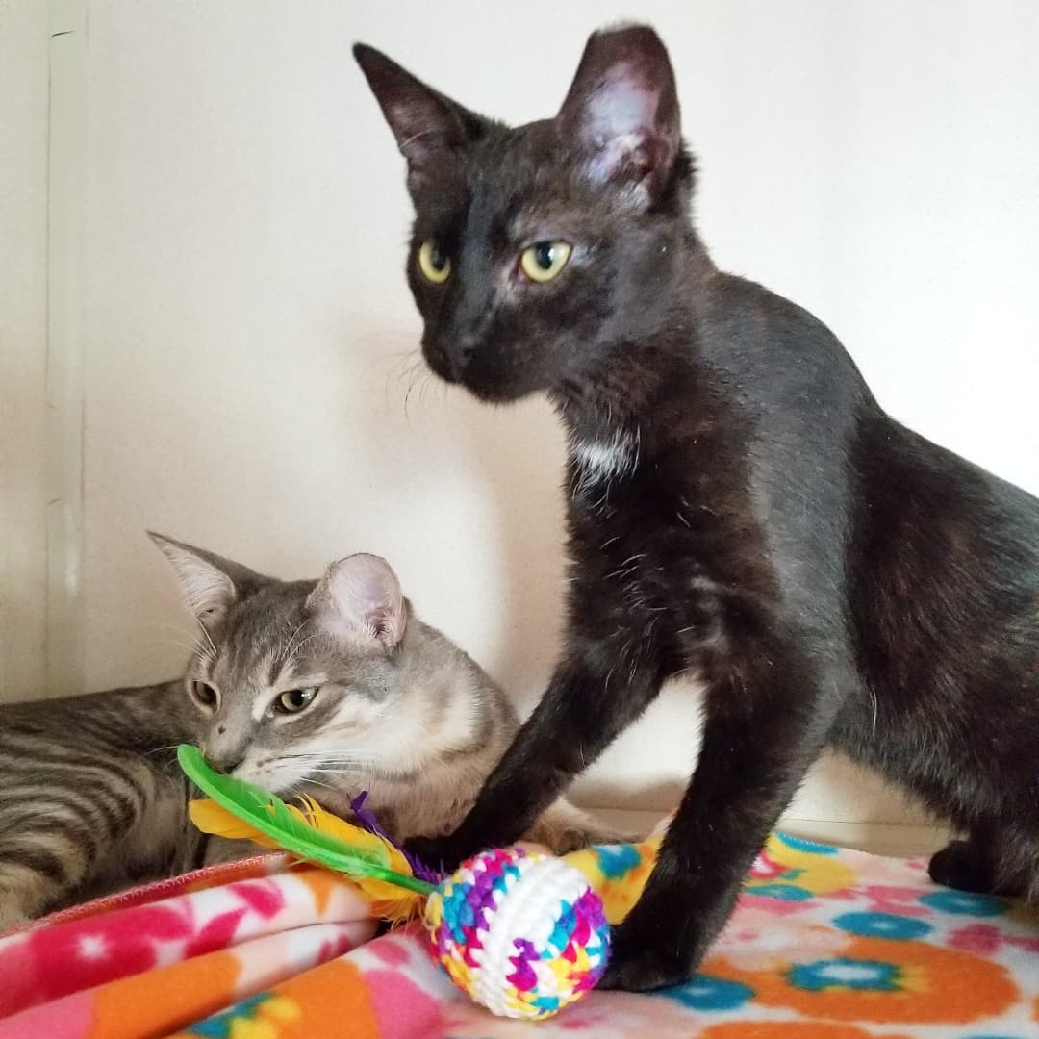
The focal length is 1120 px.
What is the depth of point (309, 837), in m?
0.35
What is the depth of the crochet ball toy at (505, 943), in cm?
30.2
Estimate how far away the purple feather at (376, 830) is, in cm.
39.1
